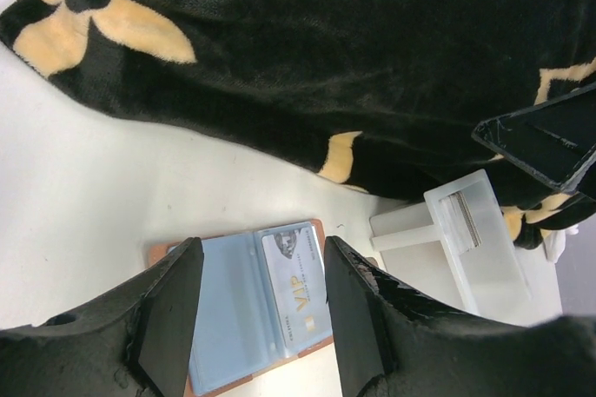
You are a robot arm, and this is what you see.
Operator: how far ahead along the gripper direction is the silver credit card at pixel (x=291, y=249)
(in millimetres) A rough figure will do.
Robot: 78 millimetres
Operator: Is the silver credit card to the gripper's left or to its right?
Robot: Right
